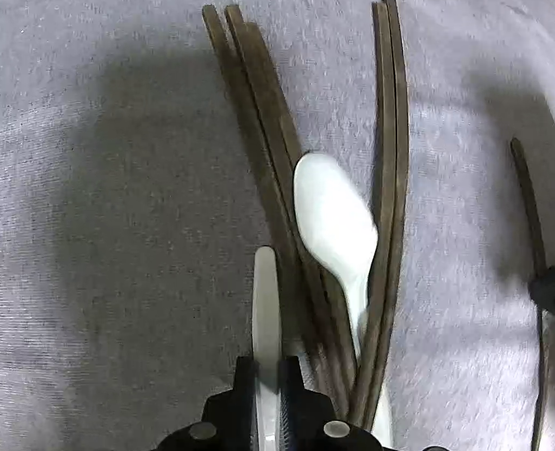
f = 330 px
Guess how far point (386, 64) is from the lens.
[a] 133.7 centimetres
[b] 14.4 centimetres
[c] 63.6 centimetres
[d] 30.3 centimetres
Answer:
[b] 14.4 centimetres
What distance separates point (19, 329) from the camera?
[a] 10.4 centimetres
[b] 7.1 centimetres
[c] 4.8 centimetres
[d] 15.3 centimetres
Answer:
[a] 10.4 centimetres
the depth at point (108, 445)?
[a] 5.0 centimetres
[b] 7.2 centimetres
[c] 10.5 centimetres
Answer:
[c] 10.5 centimetres
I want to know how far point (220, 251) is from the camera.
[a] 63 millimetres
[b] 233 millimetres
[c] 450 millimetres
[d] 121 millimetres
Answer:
[d] 121 millimetres
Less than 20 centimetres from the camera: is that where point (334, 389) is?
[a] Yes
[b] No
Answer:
[a] Yes
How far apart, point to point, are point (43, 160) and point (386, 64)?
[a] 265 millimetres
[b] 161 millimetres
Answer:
[b] 161 millimetres
